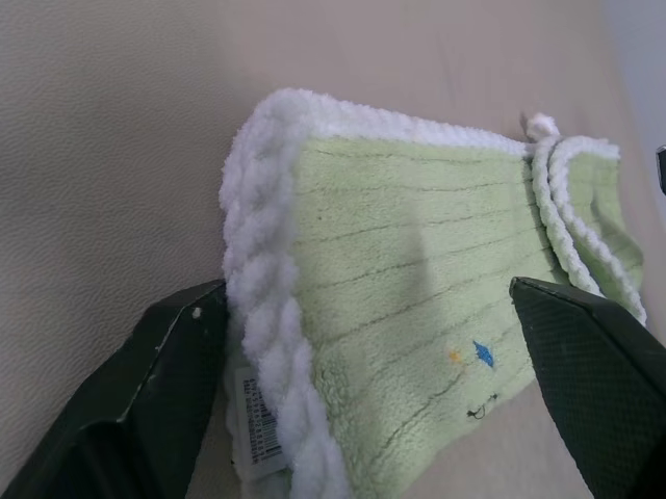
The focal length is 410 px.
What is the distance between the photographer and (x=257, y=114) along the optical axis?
105mm

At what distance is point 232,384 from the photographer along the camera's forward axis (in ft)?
0.285

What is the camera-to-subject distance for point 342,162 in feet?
0.371

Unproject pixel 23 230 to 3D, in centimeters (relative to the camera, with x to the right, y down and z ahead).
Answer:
(-5.6, -0.4, 7.3)

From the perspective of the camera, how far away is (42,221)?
75 millimetres

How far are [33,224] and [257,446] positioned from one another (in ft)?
0.202

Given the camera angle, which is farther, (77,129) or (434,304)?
(434,304)

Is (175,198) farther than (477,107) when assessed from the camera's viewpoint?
No

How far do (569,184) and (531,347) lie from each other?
0.160 metres

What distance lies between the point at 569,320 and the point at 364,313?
0.047m

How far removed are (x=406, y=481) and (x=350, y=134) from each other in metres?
0.092

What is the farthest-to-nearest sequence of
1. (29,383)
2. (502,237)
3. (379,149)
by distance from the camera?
(502,237) > (379,149) > (29,383)

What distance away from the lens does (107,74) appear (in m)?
0.088

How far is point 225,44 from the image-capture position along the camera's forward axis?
0.110 metres

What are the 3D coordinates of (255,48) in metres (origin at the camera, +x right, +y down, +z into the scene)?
(-0.022, -0.059, 0.117)

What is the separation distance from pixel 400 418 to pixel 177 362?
60 mm

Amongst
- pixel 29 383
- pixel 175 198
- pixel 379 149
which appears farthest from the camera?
pixel 379 149

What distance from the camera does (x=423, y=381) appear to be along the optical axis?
0.115 metres

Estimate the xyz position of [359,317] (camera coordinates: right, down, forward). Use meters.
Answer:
(0.007, 0.017, 0.104)

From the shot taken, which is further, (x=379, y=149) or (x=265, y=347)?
(x=379, y=149)

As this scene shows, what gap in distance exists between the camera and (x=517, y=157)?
207mm

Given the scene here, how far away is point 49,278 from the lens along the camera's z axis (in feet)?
0.243
